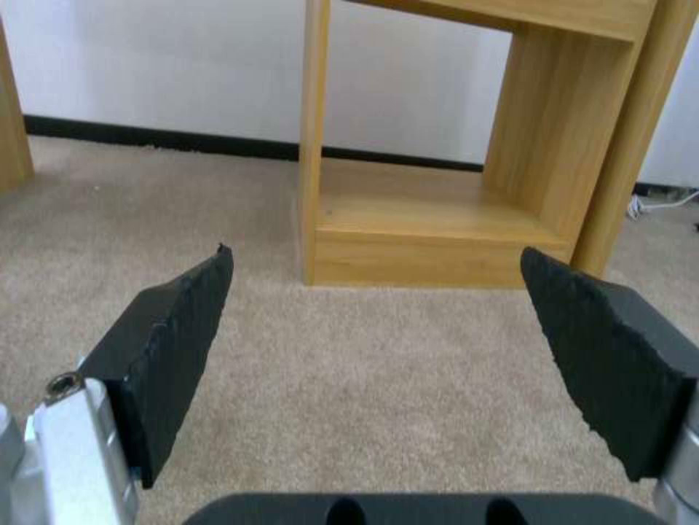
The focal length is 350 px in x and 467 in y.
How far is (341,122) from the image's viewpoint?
128.2 centimetres

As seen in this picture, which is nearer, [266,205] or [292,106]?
[266,205]

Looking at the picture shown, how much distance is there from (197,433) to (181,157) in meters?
0.92

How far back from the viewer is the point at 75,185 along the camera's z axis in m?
0.90

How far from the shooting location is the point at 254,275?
707 mm

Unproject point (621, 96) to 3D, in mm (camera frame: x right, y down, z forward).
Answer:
(521, -241, 677)

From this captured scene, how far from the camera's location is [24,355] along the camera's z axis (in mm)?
483

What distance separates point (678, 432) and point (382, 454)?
40.7 centimetres

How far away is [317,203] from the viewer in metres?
0.66

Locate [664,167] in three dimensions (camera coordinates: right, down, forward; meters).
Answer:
(1.427, -0.328, 1.604)

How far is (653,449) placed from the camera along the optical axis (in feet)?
0.25

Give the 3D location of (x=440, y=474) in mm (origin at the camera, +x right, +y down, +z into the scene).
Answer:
(110, 197, 438)

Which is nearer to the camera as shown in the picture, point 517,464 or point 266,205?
point 517,464

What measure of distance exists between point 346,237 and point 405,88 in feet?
2.50

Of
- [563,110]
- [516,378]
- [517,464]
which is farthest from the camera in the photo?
[563,110]

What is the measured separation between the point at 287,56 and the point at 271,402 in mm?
979

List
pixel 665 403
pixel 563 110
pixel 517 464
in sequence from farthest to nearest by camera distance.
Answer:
pixel 563 110
pixel 517 464
pixel 665 403

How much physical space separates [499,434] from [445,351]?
14.0 cm

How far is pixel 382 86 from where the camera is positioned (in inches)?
49.73

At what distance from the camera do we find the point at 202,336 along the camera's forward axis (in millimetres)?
99

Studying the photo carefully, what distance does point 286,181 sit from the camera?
1133 millimetres

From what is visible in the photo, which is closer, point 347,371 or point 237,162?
point 347,371

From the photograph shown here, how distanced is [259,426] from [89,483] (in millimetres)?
423
